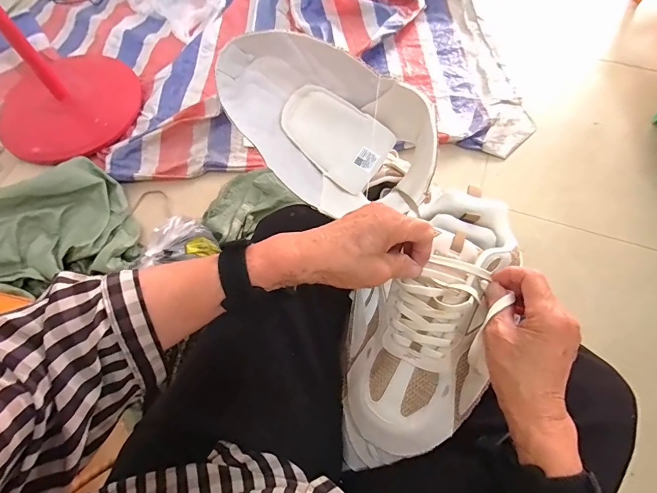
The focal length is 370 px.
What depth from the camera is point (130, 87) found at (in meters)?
1.119

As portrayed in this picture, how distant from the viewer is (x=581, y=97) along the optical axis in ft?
3.467

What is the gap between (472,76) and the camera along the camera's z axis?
3.599ft

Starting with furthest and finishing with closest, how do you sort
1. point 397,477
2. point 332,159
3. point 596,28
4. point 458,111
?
point 596,28 > point 458,111 > point 332,159 > point 397,477

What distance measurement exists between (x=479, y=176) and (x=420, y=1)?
68.1 cm

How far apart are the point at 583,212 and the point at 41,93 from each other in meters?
1.647

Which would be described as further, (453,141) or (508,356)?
(453,141)

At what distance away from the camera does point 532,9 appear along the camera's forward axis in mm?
1308

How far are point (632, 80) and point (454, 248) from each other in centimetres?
112.8

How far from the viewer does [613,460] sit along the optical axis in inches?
14.29

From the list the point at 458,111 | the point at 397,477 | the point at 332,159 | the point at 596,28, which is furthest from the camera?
the point at 596,28

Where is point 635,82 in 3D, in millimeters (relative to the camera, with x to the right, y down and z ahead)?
(888, -473, 1061)

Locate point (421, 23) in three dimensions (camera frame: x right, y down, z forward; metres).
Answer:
(0.302, -0.724, 1.194)

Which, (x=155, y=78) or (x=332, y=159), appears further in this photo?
(x=155, y=78)

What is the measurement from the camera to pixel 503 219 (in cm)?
39.8

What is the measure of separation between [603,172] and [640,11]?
2.341ft

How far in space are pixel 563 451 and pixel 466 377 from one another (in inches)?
4.26

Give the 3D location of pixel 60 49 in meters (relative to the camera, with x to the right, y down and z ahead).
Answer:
(-0.935, -0.686, 1.278)

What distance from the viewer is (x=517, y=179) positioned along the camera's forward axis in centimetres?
96.5

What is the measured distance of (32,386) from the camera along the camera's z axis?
0.226 meters

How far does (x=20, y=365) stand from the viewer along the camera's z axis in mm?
227

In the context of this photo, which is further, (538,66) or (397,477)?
(538,66)

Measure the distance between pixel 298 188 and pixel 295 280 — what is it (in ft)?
0.581
